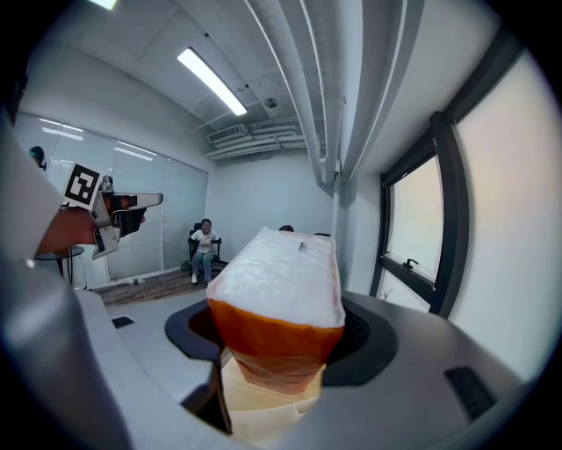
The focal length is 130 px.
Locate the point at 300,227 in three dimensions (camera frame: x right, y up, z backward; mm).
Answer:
(390, -63, -2588)

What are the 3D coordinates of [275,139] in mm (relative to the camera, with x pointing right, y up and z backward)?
(-104, 1567, -2219)

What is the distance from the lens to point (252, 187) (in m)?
2.905

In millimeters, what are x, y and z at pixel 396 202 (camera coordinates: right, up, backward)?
(1083, 201, -1010)

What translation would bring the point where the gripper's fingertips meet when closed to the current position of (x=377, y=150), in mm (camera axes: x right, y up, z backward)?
(724, 599, -684)

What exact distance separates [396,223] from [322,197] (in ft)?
5.157

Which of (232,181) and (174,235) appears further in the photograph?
(232,181)

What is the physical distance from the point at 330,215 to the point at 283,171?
1329 millimetres

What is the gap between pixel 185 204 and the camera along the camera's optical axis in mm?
2639

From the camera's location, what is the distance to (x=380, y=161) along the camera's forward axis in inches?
36.48

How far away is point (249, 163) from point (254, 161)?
12.4 centimetres

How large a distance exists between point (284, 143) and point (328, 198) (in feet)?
4.432

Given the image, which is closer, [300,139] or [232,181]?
[300,139]

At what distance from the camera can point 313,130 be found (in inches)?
39.19

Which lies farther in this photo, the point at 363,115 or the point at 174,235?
the point at 174,235

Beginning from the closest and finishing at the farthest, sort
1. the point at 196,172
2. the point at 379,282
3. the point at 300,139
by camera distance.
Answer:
the point at 379,282 → the point at 300,139 → the point at 196,172

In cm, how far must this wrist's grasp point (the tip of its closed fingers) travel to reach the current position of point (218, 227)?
344.2

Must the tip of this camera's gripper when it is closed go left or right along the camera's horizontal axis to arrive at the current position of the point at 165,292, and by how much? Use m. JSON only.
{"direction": "left", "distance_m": 1.817}

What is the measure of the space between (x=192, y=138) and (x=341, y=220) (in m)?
3.709

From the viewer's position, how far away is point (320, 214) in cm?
248.6

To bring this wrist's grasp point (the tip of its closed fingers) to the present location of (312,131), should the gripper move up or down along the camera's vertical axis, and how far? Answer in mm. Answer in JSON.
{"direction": "up", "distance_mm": 849}

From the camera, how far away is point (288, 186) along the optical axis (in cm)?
266.4

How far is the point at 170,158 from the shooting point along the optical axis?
212.6 cm

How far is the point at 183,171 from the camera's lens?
97.58 inches

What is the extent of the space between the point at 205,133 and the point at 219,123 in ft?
1.848

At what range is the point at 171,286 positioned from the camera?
1.792 meters

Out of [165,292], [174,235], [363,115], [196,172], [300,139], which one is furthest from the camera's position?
[196,172]
